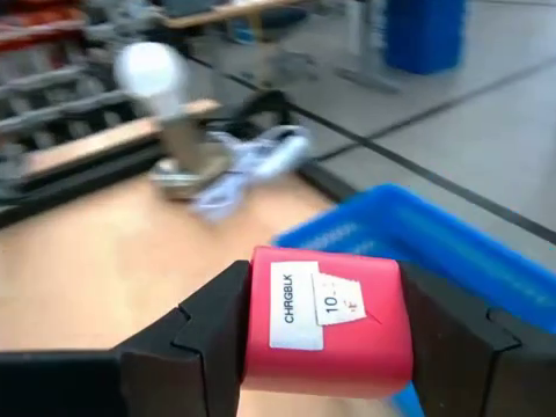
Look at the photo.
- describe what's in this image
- A black gripper holds a red block with white labels above a light wood surface, with a blue bin, a light bulb and a white cable blurred behind it.
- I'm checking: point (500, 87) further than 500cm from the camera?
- no
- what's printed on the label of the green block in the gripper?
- block is red, label reads CHRGBLK
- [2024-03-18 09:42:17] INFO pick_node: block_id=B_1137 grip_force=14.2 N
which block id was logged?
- B_1137
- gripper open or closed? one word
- closed
